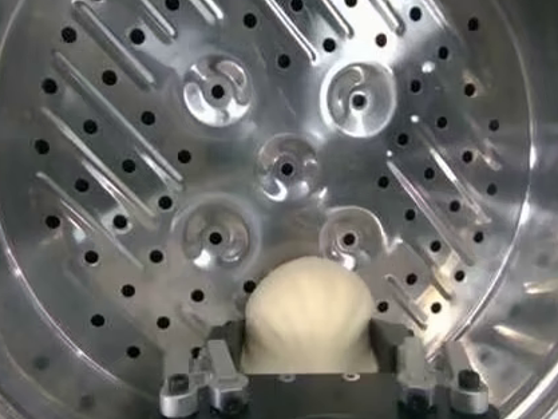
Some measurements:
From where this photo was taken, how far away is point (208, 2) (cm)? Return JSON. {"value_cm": 21.4}
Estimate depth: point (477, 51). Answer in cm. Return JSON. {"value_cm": 23.8}
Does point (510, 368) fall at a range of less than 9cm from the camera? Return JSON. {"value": false}
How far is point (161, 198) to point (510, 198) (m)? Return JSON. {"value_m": 0.196}
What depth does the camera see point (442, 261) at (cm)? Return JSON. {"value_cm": 25.0}
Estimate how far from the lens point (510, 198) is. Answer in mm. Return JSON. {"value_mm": 252}
